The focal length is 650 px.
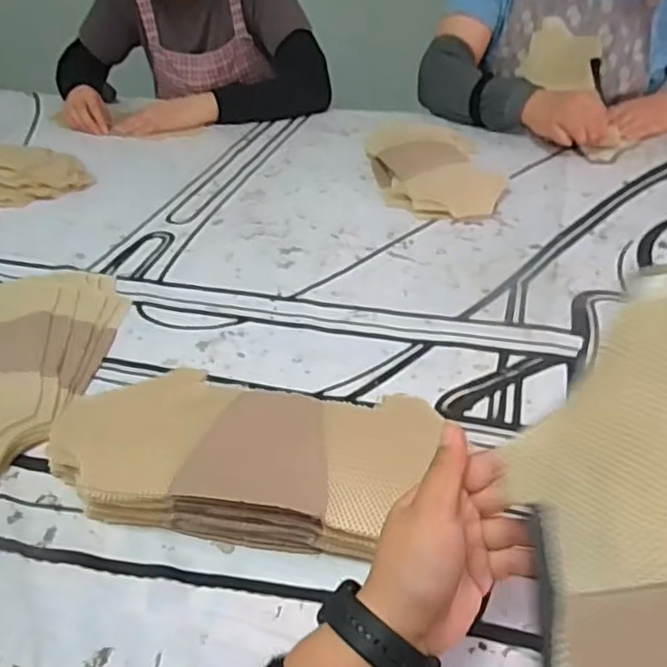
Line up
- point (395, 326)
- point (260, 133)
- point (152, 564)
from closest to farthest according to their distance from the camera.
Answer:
1. point (152, 564)
2. point (395, 326)
3. point (260, 133)

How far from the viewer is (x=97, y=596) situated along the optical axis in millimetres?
431

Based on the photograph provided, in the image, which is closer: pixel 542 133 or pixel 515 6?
pixel 542 133

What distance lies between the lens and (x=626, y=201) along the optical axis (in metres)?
0.96

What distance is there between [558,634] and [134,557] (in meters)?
0.31

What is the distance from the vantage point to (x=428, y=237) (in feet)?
2.87

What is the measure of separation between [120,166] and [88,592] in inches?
32.68

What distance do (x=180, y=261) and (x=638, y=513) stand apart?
0.67 meters

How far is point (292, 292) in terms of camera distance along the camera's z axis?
2.552 feet

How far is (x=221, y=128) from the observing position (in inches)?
50.08

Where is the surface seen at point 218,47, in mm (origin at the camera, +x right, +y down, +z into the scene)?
(-238, -560, 1391)

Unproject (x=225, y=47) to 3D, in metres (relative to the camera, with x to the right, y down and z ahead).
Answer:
(-0.222, -0.558, 1.385)

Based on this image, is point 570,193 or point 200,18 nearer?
point 570,193

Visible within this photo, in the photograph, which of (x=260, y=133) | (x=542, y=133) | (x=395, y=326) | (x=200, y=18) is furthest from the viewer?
(x=200, y=18)

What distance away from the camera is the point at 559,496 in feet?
1.03

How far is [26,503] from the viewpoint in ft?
1.65

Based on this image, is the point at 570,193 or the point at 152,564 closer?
the point at 152,564

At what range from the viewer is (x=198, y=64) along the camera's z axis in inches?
55.80

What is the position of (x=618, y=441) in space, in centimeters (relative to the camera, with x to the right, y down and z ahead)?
(13.3, 5.3, 30.8)

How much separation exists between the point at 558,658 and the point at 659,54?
1237mm

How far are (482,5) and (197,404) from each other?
106.1 cm

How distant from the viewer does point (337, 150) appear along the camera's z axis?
1.16 m

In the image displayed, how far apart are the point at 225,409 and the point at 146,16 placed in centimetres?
121.3
